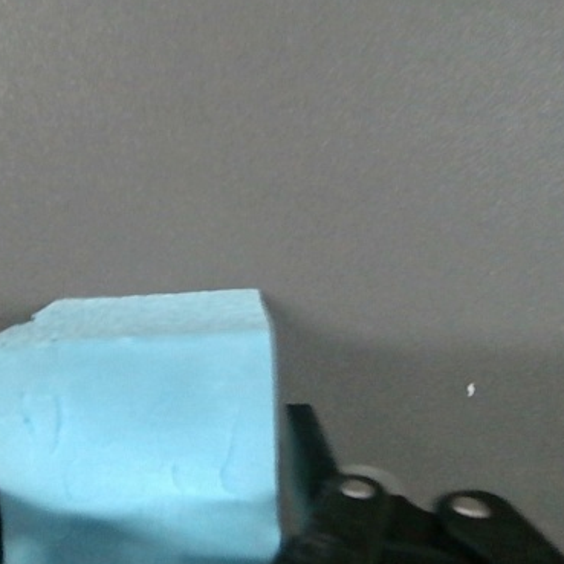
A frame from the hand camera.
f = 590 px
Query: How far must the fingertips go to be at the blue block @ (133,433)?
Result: 4.8 cm
